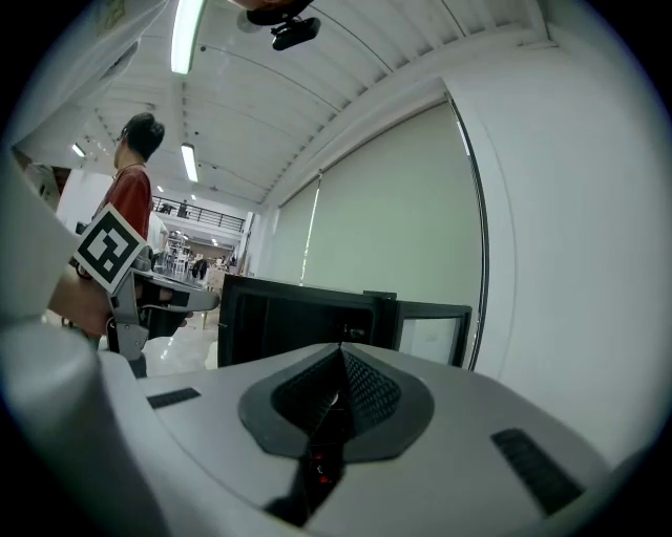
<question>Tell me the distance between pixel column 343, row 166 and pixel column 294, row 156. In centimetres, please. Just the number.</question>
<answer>122.8</answer>
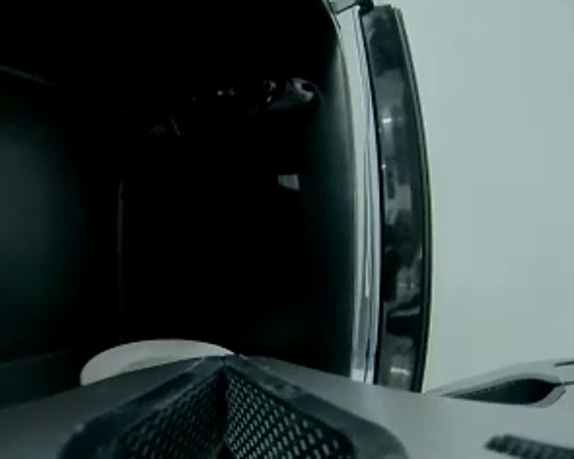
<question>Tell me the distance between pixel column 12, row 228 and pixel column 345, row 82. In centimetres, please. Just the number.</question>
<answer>39.3</answer>
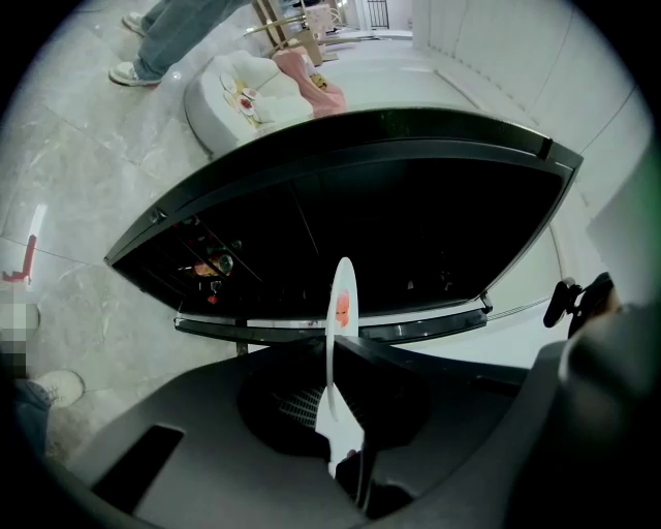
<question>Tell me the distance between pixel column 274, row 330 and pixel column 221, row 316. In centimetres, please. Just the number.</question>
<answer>20.4</answer>
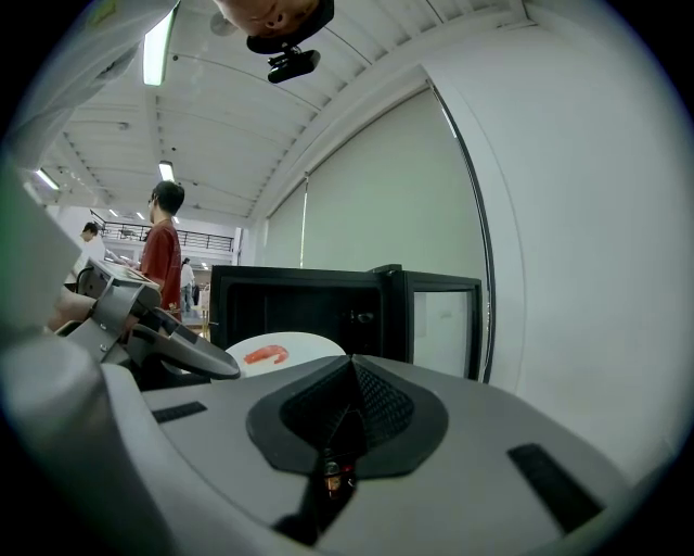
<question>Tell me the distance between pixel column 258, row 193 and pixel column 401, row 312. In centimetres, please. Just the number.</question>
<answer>387.7</answer>
